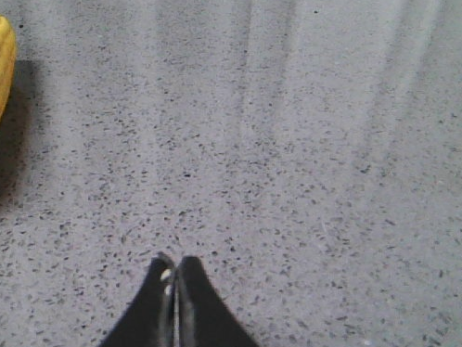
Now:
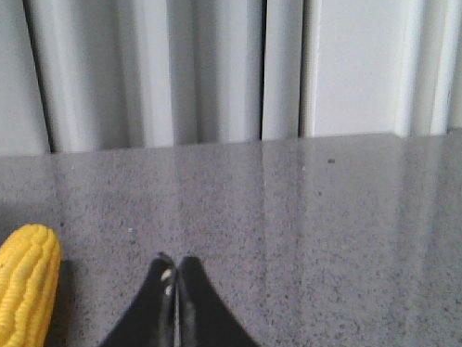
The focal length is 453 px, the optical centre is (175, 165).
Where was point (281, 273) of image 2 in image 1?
[266, 83]
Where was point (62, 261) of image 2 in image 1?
[20, 58]
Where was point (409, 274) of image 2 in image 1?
[404, 88]
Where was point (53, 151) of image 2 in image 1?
out of view
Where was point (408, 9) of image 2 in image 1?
out of view
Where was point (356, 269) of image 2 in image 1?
[348, 82]
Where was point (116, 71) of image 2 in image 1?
out of view
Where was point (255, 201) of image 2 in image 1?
[243, 16]
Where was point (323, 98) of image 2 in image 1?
out of view
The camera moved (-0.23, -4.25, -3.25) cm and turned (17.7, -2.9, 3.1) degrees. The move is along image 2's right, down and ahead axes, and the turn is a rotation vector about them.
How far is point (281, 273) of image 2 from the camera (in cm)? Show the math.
Match in image 1: (266, 83)
Lens distortion: small
Corrected for the turn = (266, 83) rotated by (-17.7, 2.9, -3.1) degrees = (289, 219)
Disparity in y = 219 - 273 = -54 px
Pixels from centre = 219 - 165 = 54 px
Depth = (focal length * move down - pixels from centre * move ahead) / disparity = (453 * (-4.25) - 54 * (-3.25)) / (-54) = (-1925.25 - (-175.5)) / (-54) = -1749.75 / (-54) = 32.4 cm
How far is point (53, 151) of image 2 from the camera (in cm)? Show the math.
Match in image 1: out of view, so can't triangulate
Estimated depth ~ 66.5 cm
